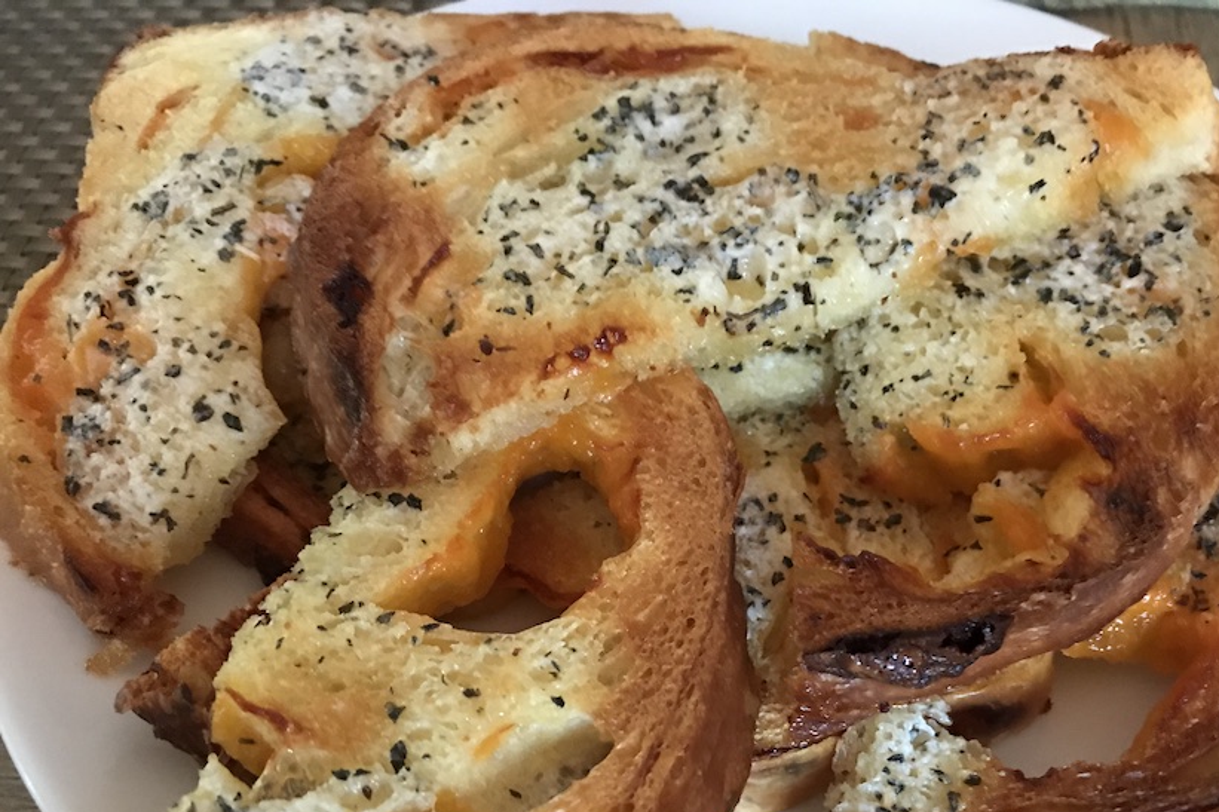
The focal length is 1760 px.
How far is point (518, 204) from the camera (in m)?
0.23
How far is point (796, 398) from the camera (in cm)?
22.7
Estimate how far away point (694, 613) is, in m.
0.20
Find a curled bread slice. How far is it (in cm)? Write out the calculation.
Location: (682, 213)
Edge pixels: (302, 310), (1207, 82)
Span in the image = √((1207 − 302)² + (310 − 82)²) = 933 px
Real span ≈ 12.0 cm
Depth = focal length × real span ÷ span in the image = 1760 × 12.0 ÷ 933 = 22.6 cm
